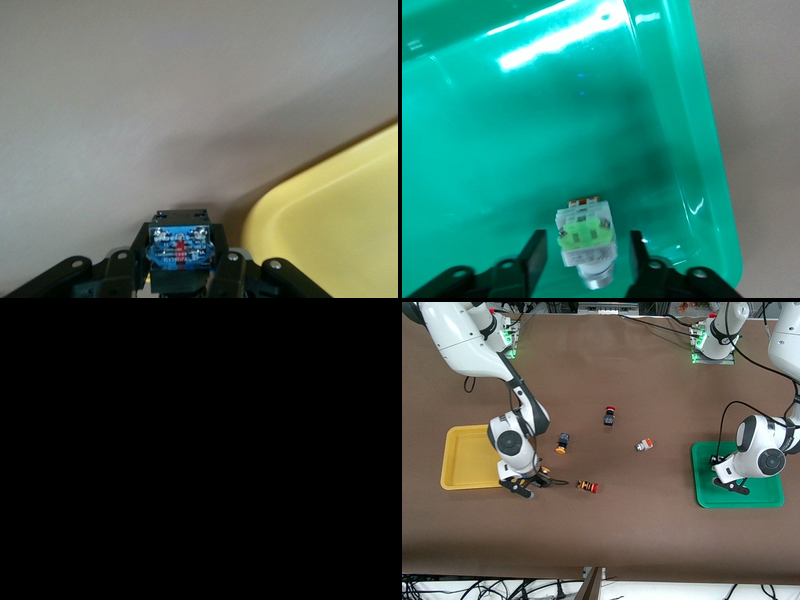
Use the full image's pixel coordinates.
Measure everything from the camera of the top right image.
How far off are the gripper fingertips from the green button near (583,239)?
approximately 9 millimetres
